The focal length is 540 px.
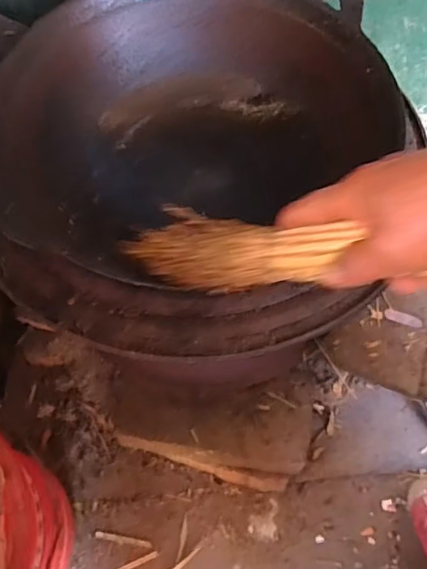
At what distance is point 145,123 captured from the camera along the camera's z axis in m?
0.630

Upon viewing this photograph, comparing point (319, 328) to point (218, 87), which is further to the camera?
point (218, 87)

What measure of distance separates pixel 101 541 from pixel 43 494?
0.154 meters

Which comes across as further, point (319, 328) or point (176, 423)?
point (176, 423)

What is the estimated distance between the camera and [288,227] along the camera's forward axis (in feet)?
1.118

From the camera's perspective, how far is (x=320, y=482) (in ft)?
2.378

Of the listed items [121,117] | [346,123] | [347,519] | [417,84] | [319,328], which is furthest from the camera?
[417,84]

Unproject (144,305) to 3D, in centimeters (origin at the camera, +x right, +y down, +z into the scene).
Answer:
(-5.8, 1.8, 47.1)

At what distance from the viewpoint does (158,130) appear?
2.076 ft

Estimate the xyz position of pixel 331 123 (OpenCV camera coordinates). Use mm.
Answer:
(130, -176, 582)

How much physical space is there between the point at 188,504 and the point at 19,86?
53.6 centimetres

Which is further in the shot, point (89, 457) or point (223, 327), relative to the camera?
point (89, 457)

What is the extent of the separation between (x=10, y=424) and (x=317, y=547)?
17.50 inches

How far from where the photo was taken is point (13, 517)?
1.582 ft

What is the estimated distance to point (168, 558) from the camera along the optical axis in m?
0.692

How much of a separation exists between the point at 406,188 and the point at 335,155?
34.3cm

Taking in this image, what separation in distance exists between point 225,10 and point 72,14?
0.548 ft

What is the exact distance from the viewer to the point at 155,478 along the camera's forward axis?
28.74 inches

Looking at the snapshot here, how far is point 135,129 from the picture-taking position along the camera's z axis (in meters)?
0.625

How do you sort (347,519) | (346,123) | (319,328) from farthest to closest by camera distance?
(347,519) → (346,123) → (319,328)

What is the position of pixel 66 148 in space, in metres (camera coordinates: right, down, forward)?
(-0.152, -0.143, 0.583)

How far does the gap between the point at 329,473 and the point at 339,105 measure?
0.476 m

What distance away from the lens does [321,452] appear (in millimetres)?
738
